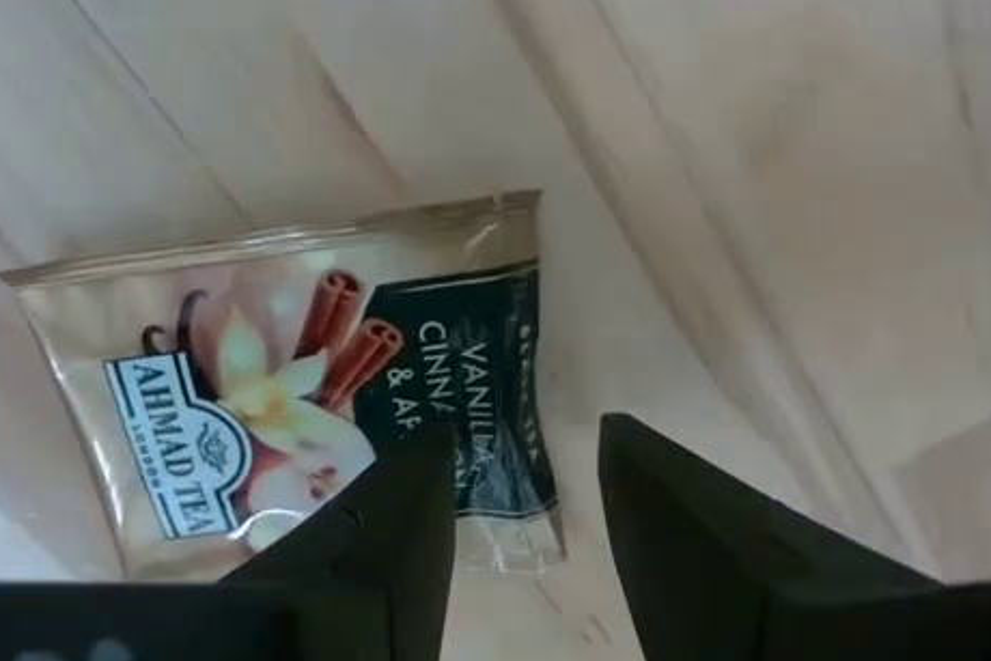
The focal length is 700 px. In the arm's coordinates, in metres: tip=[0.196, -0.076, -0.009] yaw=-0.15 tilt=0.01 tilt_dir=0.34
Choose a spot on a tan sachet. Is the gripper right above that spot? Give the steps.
Tan sachet: at (259, 354)
Where the gripper would land: (525, 425)
Error right in the image ≈ -0.041 m
Error up in the image ≈ 0.012 m
Image right, in the arm's axes = (cos(yaw), sin(yaw)) = (cos(-0.15), sin(-0.15)) = (0.989, -0.149)
Image up, in the arm's axes = (-sin(yaw), cos(yaw)) = (0.149, 0.989)
Move = error right × image right + error up × image up = -0.041 × (0.989, -0.149) + 0.012 × (0.149, 0.989) = (-0.039, 0.018) m
Goal = tip + move = (0.196, -0.076) + (-0.039, 0.018) = (0.157, -0.058) m
Length of the move = √((-0.039)² + 0.018²) = 0.043 m
Lined up (within 0.02 m)? 0.043 ≥ 0.02, so no
